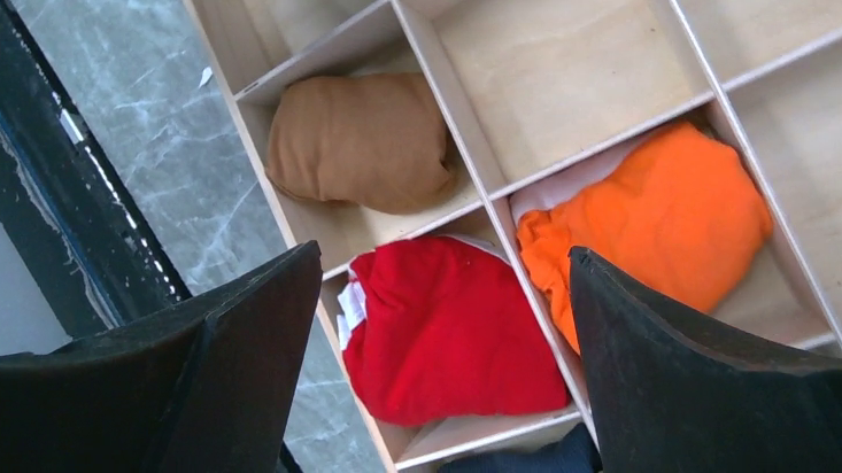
Locate the orange garment located at 672,219 first; is the red garment located at 446,353 on its left or right side in the image? left
The red garment located at 446,353 wider than 3.7 cm? Yep
For reaching the orange garment located at 672,219, does the red garment located at 446,353 go up or down in the picture? up
